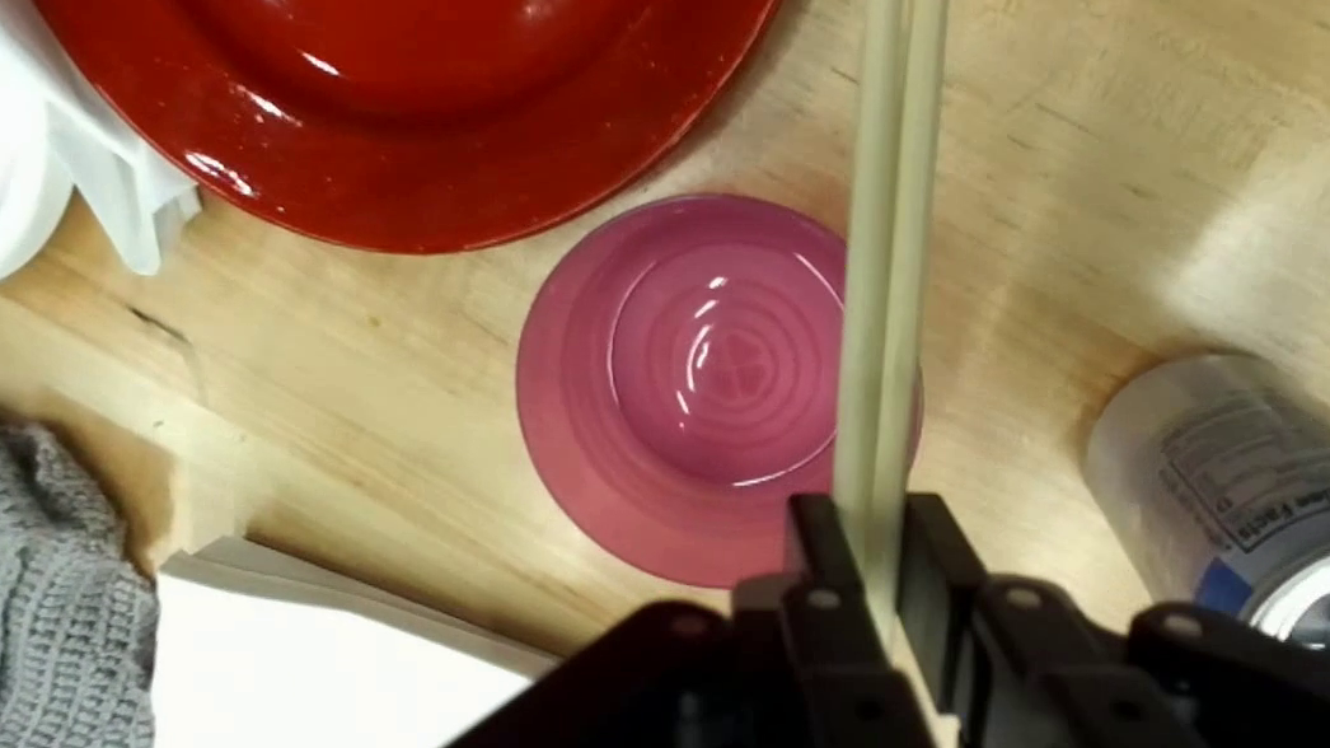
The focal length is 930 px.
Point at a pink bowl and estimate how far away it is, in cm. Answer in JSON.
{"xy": [682, 339], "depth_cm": 31.2}
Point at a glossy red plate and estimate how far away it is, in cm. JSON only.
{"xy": [411, 125], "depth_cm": 29.2}
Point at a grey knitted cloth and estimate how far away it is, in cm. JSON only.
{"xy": [20, 663], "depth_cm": 37.9}
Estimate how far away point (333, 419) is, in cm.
35.1
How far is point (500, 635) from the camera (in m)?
0.37
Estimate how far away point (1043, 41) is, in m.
0.27
